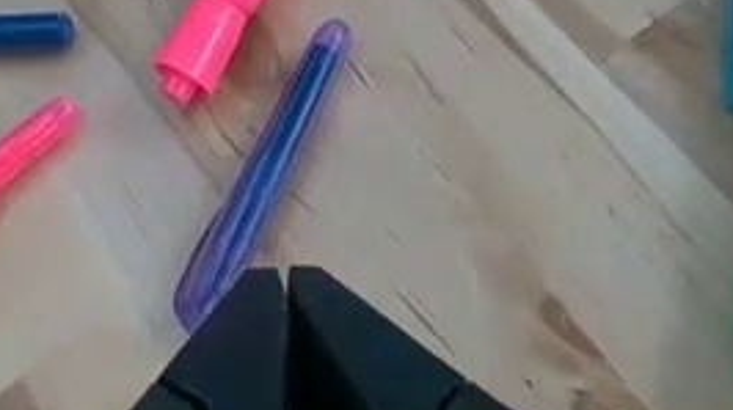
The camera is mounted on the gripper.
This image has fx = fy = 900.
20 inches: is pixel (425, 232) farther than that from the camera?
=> No
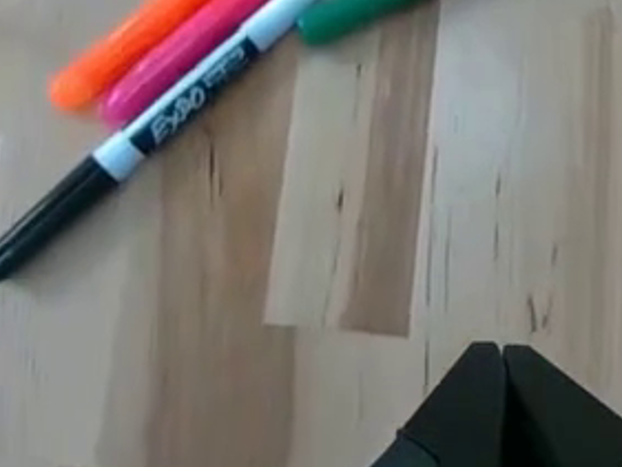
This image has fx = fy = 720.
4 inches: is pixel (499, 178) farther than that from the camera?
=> Yes
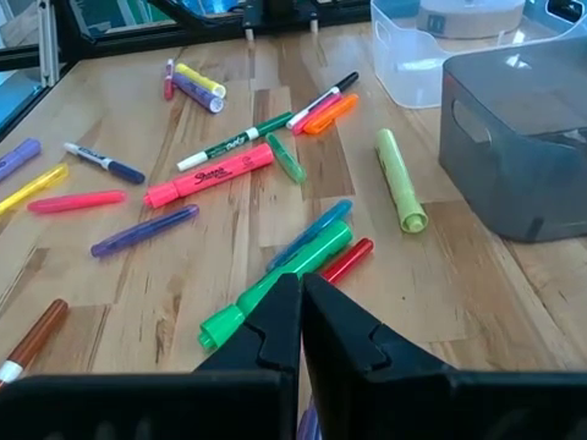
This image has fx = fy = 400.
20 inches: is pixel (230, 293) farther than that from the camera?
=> No
